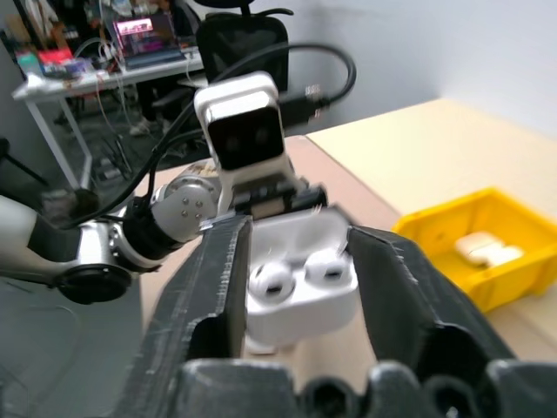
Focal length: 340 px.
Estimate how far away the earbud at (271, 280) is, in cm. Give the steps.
Physical span ≈ 1.7 cm
Edges: (271, 262), (271, 302)
Span in pixels = 302 − 262 = 40 px
Distance = focal length × physical span / span in pixels = 340 × 1.7 / 40 = 14.4 cm
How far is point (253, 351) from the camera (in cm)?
35.9
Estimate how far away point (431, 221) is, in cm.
39.0
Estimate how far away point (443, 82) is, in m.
0.85
